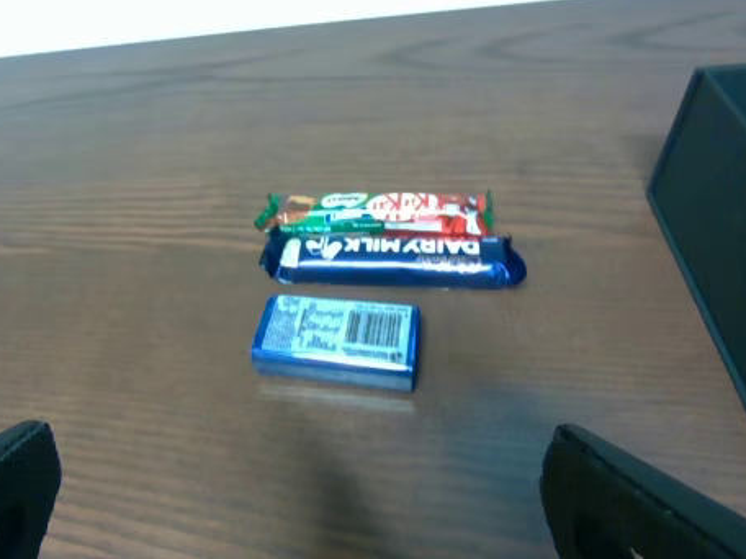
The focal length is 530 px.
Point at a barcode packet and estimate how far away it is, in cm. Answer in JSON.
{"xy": [344, 340], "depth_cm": 24.9}
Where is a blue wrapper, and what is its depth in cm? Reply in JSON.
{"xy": [341, 259], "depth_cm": 29.6}
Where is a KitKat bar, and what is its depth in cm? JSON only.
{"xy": [383, 214], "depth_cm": 31.1}
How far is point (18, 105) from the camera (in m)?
0.546
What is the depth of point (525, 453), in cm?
22.2
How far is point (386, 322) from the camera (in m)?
0.252
